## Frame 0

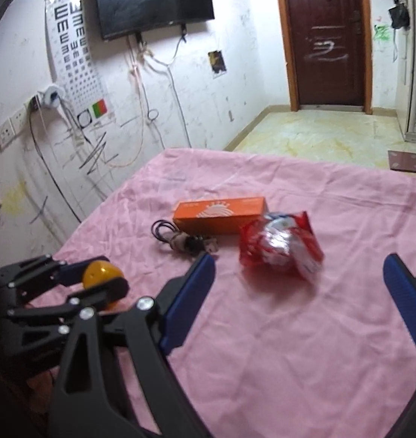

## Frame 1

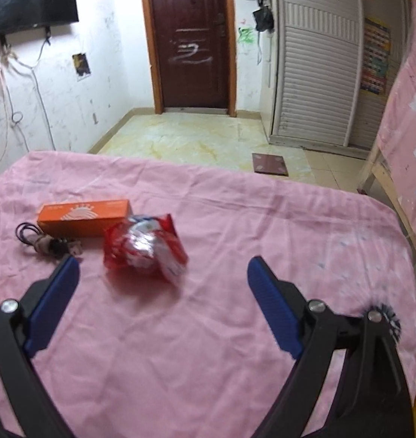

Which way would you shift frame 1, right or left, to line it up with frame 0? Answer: right
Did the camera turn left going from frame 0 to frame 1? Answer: no
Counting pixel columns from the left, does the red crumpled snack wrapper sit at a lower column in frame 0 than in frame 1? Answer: no
